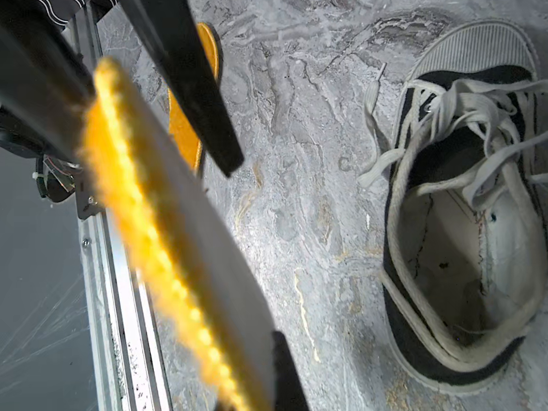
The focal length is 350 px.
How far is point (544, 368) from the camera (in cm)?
21.5
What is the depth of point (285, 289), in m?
0.303
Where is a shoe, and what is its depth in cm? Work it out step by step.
Pixel: (466, 236)
Endpoints: (396, 354), (536, 58)
Apparent size = sqrt((536 - 396)**2 + (354 - 58)**2) = 327 px
True size ~ 21.3 cm
Depth = focal length * true size / apparent size = 350 * 21.3 / 327 = 22.8 cm
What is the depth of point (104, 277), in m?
0.411
